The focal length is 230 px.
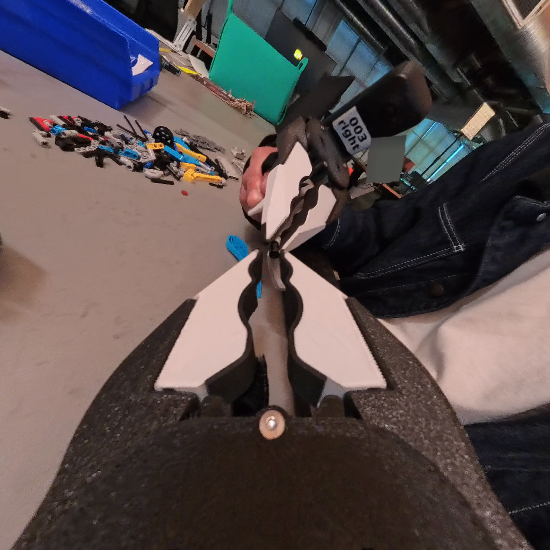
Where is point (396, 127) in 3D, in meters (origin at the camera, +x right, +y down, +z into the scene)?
(0.104, -0.127, 0.199)

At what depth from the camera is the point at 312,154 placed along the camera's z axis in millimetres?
211

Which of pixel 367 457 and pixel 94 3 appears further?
pixel 94 3

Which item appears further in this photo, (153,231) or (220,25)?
(220,25)

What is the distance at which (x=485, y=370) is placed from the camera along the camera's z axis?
0.231 m

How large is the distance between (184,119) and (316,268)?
48.9 cm

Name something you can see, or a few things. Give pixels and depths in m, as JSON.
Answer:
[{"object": "grey table", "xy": [104, 238], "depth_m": 0.209}, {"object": "blue strip", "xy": [236, 247], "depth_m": 0.294}]

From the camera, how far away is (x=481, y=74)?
423.9 centimetres

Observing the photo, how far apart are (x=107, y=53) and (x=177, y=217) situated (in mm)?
284

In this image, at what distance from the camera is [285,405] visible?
0.628ft

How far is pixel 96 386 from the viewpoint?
0.137 m

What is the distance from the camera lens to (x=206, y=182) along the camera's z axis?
1.266ft

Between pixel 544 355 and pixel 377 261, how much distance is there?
202 millimetres

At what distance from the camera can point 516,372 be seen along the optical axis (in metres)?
0.214

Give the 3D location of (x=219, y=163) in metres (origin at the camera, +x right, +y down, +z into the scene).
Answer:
(-0.110, -0.222, 0.460)

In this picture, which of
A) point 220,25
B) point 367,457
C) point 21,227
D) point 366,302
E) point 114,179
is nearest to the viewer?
point 367,457

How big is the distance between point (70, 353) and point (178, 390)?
0.127 meters

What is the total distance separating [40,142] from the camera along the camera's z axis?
0.789ft
